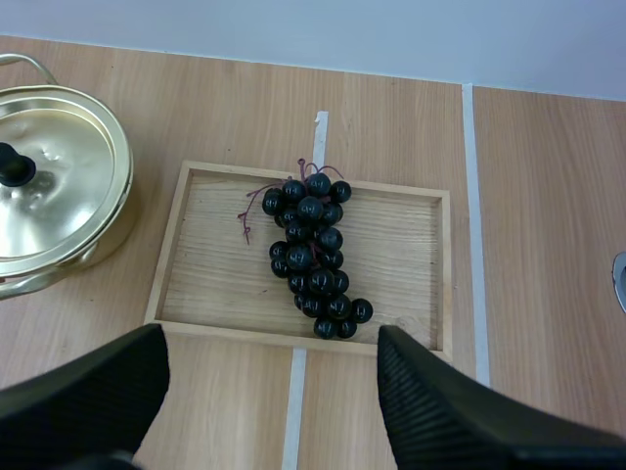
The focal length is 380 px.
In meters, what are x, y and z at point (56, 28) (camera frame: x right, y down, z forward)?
(-0.290, -0.233, 0.417)

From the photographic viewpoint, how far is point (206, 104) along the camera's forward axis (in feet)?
1.358

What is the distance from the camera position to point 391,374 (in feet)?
0.332

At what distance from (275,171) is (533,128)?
0.293 m

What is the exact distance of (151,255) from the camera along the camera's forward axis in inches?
14.11

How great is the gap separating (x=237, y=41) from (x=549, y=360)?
448 millimetres

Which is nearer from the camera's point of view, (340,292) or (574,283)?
(340,292)

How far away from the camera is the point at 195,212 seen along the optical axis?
365 mm

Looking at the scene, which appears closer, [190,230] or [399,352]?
[399,352]

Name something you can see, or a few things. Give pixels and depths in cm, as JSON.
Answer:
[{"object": "pot", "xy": [49, 191], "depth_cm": 29.4}, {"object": "grapes", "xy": [313, 257], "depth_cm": 31.0}, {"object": "tray", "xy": [411, 246], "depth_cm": 36.3}]

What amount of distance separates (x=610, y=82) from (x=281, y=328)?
0.445m

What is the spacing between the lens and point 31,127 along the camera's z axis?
0.314m

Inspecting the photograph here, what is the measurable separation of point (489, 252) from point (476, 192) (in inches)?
2.55

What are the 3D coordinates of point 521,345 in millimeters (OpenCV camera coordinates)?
(188, 98, 346)

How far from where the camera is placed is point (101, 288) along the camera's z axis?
1.137 ft

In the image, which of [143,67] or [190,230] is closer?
[190,230]

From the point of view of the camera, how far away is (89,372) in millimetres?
79

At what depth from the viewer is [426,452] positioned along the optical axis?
0.250 feet
